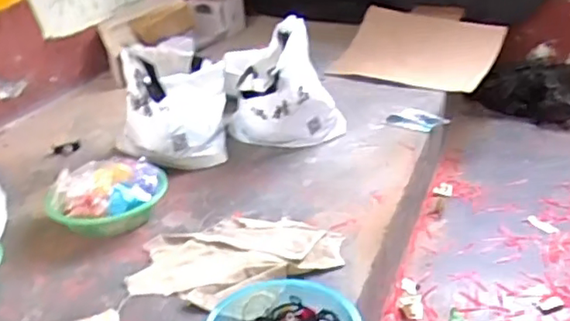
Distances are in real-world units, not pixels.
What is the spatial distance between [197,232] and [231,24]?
1.395 meters

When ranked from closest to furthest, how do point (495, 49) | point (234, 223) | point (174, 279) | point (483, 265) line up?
point (174, 279) < point (234, 223) < point (483, 265) < point (495, 49)

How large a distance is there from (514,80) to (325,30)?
33.55 inches

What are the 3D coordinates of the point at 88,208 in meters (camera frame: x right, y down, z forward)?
(-0.388, 0.094, 1.190)

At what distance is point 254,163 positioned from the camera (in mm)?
1450

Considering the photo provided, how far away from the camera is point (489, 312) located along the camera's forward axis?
1230 millimetres

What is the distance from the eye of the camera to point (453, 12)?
2.201 meters

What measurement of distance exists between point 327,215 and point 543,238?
0.589 m

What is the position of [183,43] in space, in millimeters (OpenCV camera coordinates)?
(-371, -431, 2209)

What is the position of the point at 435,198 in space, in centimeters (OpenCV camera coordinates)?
(40.8, 10.2, 162.8)

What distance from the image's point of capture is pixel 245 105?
55.64 inches

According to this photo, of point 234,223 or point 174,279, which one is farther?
point 234,223

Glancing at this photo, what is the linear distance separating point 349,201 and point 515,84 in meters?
1.014

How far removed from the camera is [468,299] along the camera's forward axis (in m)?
1.268

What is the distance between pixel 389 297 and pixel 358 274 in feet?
0.715

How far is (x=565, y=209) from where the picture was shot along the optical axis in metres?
1.566

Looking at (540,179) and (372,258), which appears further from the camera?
(540,179)

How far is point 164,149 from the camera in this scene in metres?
1.433

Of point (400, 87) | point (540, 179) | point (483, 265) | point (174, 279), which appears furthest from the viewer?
point (400, 87)

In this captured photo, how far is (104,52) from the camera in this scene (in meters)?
2.138

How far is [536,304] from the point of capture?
1242mm

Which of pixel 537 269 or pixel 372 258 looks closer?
pixel 372 258

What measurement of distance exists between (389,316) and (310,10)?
5.428ft
